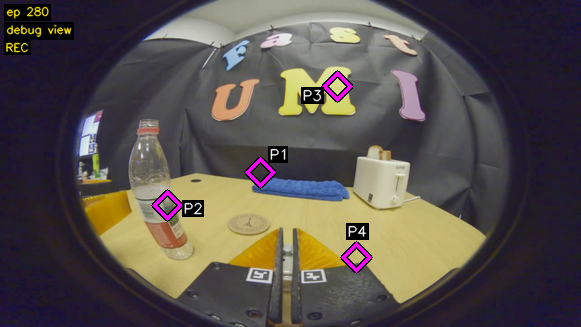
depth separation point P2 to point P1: 62.6 cm
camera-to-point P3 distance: 55.2 cm
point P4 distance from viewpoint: 19.6 cm
